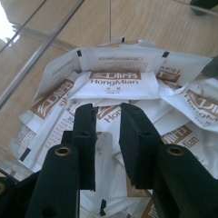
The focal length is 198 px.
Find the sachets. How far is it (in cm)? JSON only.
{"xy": [121, 82], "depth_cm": 15.8}
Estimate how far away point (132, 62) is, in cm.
16.2
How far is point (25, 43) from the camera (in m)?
0.263
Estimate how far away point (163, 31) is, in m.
0.248
